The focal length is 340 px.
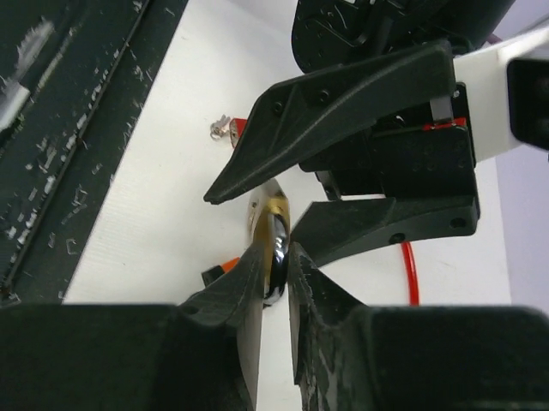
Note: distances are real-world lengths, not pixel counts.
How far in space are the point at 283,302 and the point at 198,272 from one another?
103mm

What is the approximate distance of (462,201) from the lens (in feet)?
0.57

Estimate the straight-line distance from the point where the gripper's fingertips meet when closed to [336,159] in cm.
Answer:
8.1

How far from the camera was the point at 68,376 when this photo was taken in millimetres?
31

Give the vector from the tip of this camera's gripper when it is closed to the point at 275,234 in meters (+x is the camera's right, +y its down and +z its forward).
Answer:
(0.000, -0.006, 0.015)

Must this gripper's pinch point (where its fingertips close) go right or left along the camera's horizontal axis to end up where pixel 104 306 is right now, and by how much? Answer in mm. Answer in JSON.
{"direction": "left", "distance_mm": 18}

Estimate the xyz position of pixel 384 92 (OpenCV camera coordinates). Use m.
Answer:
(0.046, -0.051, 0.145)

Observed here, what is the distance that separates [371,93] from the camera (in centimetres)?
14.5

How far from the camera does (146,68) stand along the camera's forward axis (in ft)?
1.25

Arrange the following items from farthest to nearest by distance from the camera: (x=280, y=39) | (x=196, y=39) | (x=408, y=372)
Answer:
1. (x=280, y=39)
2. (x=196, y=39)
3. (x=408, y=372)

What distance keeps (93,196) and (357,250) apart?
0.858 ft

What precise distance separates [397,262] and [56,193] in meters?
0.43

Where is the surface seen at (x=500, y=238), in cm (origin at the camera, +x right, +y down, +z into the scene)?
(44.2, 5.8, 65.9)

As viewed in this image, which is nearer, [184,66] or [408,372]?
[408,372]

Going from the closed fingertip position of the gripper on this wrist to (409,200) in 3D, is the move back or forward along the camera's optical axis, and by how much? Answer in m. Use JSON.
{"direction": "forward", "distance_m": 0.038}

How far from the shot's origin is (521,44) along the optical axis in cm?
14.9

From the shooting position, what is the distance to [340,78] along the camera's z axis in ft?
0.53

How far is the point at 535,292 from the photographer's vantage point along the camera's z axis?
1.961 ft

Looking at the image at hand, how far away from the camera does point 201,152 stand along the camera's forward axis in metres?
0.38

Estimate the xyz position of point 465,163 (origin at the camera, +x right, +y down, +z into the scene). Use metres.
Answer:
(0.094, -0.023, 0.167)

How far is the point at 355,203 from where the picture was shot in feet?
0.68

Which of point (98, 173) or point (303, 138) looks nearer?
point (303, 138)

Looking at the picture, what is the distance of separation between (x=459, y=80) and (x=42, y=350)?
0.18 metres

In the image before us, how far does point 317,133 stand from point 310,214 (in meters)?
0.07

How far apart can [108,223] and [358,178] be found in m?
0.23

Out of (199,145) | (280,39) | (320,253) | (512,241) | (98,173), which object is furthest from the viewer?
(512,241)

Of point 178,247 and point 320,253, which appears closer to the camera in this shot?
point 320,253
